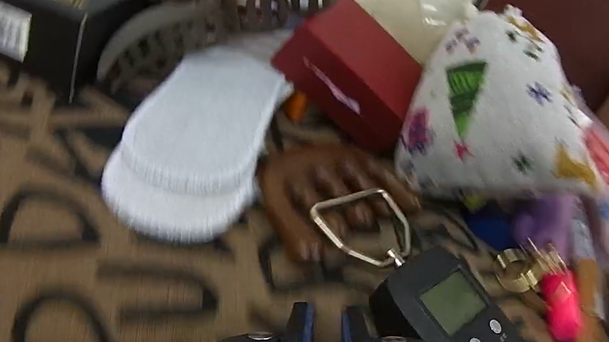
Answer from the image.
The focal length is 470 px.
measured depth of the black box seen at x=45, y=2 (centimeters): 17.2
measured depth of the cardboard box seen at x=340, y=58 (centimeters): 23.7
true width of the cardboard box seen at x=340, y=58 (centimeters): 7.3
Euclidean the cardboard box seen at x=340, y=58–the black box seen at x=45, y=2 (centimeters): 15.0
